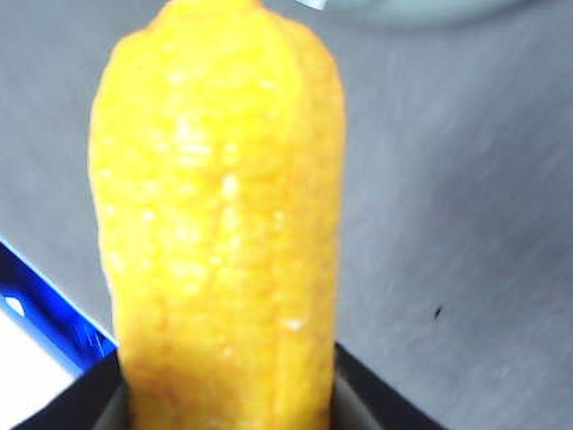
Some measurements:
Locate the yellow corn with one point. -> (220, 250)
